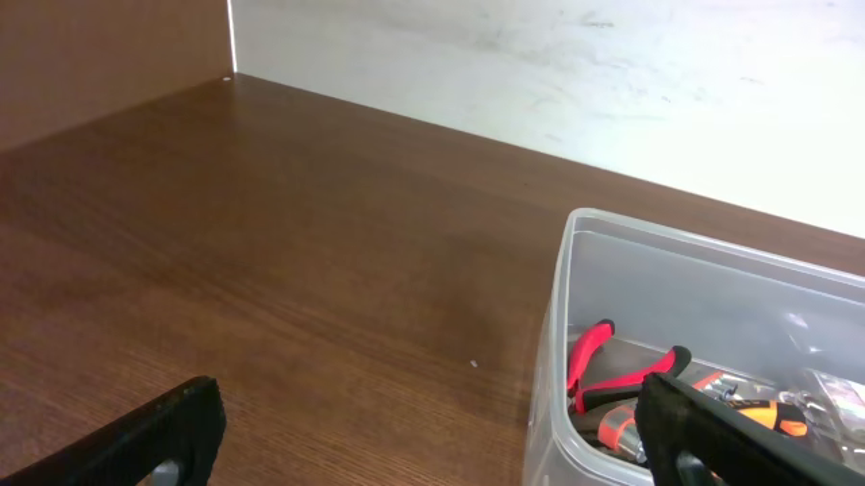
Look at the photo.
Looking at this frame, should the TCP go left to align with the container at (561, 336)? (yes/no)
no
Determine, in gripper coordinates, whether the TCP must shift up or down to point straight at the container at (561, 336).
down
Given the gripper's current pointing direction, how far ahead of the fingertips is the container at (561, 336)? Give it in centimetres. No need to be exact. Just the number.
9
